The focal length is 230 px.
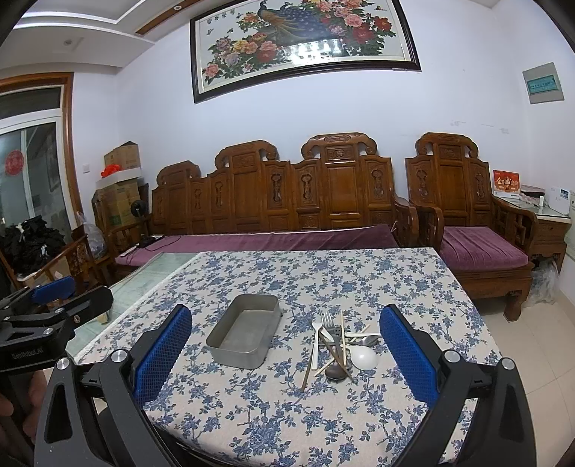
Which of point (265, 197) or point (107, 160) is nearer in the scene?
point (265, 197)

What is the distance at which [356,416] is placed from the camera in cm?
28.2

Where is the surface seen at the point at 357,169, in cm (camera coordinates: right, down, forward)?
(47.3, -43.4, 147.8)

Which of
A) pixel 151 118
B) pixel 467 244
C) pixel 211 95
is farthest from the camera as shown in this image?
pixel 151 118

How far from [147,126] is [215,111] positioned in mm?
856

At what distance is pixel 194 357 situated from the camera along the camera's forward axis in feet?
1.478

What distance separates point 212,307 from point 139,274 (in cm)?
55.9

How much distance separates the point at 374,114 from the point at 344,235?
2.863 ft

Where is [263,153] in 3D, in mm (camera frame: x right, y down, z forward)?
(-180, -598, 1662)

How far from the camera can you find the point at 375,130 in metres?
1.409

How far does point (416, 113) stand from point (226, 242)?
1621mm

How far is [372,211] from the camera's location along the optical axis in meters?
1.470

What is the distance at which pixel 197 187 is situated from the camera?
1.840 m

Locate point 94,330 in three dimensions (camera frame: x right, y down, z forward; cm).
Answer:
(-65.0, 31.8, 52.5)

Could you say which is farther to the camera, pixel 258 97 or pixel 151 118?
pixel 151 118

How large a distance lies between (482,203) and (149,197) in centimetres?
293.1

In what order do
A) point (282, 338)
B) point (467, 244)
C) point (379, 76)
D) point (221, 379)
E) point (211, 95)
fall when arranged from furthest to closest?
point (211, 95), point (379, 76), point (467, 244), point (282, 338), point (221, 379)

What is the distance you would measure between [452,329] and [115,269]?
85.84 inches

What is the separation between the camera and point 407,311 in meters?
0.513

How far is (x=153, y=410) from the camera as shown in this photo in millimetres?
296

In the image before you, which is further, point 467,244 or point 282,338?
point 467,244

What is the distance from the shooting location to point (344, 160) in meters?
1.495

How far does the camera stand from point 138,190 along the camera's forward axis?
2.027 m
